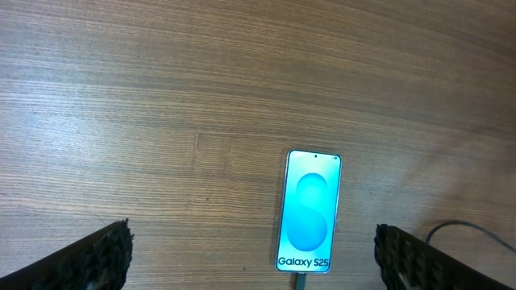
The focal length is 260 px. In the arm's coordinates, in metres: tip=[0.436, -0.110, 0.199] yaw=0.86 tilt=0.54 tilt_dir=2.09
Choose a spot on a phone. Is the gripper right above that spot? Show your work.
Phone: pixel (314, 167)
Where the gripper would land: (220, 183)
Offset right in the image ≈ 0.113 m
Offset up in the image ≈ 0.019 m
Image right, in the arm's axes = (cos(yaw), sin(yaw)) = (cos(0.86), sin(0.86)) = (0.652, 0.758)
Image up, in the arm's axes = (-sin(yaw), cos(yaw)) = (-0.758, 0.652)
Move = offset right * image right + offset up * image up = 0.113 * (0.652, 0.758) + 0.019 * (-0.758, 0.652) = (0.059, 0.098) m
New position = tip + move = (0.436, -0.110) + (0.059, 0.098) = (0.495, -0.012) m
Length of the move = sqrt(0.059^2 + 0.098^2) = 0.114 m
Lined up (within 0.02 m)? 0.114 >= 0.02, so no
